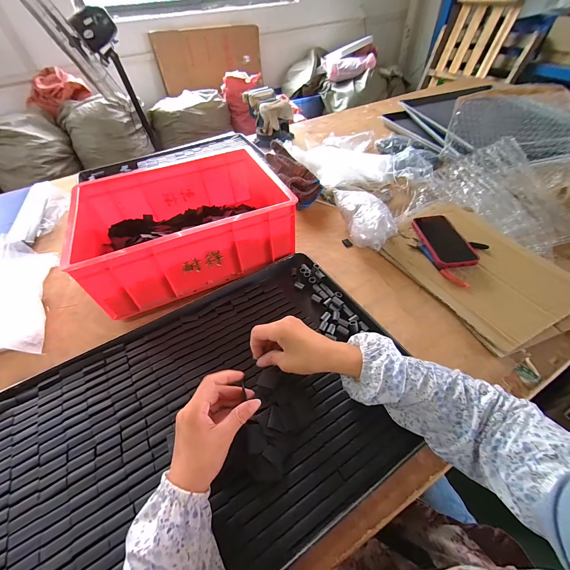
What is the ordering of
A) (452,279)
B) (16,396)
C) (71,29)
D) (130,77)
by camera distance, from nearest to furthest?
(16,396) → (452,279) → (71,29) → (130,77)

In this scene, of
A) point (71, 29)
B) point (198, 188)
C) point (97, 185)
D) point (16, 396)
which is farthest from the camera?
point (71, 29)

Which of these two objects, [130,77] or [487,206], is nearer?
[487,206]

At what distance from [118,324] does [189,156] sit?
26.93 inches

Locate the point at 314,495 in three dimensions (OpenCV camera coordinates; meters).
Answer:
(0.036, 0.255, 0.330)

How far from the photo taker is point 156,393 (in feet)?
1.366

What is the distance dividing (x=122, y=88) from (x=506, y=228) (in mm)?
1988

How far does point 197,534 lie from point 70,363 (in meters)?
0.358

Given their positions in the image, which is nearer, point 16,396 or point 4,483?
point 4,483

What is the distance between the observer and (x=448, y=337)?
18.69 inches

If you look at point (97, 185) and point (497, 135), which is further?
point (497, 135)

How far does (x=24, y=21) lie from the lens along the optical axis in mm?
1725

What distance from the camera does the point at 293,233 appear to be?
565 mm

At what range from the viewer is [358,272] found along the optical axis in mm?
575

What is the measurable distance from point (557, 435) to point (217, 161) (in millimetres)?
753

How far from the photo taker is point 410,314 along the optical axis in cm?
51.4

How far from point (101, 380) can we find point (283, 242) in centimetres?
40.1

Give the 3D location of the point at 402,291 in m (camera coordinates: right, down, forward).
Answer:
(0.236, 0.014, 0.548)

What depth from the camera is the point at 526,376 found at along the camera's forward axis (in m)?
0.443

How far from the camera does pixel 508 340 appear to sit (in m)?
0.452

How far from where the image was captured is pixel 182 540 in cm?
24.9

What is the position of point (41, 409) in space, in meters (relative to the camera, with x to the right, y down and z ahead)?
(-0.364, 0.187, 0.409)

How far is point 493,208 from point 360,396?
651 millimetres
